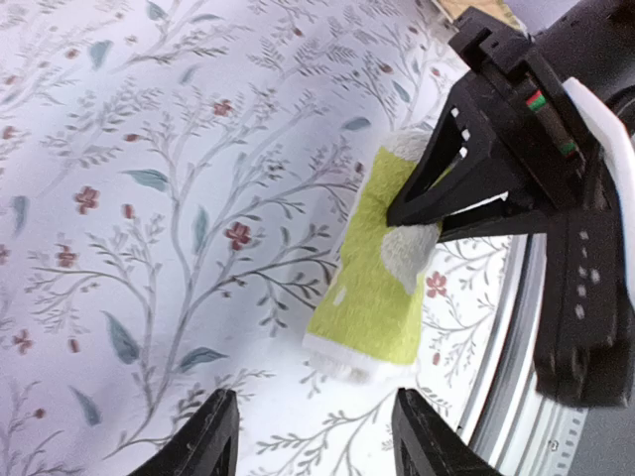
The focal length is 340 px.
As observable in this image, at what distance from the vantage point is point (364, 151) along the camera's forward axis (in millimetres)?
227

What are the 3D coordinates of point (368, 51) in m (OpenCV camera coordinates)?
(0.046, -0.157, 0.260)

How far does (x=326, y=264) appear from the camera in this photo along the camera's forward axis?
198mm

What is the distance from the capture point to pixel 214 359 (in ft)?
0.547

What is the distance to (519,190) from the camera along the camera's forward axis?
0.391 feet

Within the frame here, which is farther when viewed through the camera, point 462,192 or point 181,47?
point 181,47

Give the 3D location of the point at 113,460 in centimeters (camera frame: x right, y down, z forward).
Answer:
(-11.0, 12.5, 13.4)

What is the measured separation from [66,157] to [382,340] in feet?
0.687

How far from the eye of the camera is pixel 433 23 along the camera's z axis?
0.304 meters

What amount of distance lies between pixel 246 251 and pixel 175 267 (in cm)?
4.1

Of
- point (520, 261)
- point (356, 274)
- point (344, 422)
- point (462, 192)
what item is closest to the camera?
point (462, 192)

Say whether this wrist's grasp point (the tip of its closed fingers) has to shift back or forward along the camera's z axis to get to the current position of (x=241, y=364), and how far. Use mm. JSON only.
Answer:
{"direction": "forward", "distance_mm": 76}

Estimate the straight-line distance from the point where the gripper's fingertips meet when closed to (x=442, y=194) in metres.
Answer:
0.092

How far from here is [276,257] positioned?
0.191m

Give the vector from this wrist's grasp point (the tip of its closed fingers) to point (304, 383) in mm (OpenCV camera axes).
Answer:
(-6, 31, 82)

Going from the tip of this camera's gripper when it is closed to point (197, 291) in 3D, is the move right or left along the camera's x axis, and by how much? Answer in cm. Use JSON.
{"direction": "left", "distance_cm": 6.3}

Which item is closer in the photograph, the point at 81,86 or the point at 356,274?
the point at 356,274

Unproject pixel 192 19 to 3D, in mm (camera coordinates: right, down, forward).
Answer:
(-98, -172, 223)

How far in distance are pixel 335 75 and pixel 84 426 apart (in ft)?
0.946

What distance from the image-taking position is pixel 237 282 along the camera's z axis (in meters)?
0.181

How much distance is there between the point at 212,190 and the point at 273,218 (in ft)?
0.129

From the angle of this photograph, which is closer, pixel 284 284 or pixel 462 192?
pixel 462 192

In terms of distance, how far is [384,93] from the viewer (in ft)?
0.817

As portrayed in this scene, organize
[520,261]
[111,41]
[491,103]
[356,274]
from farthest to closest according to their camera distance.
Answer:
[520,261] > [111,41] > [356,274] > [491,103]

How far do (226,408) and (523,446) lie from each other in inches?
10.12

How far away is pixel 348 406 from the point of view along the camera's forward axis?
0.585 ft
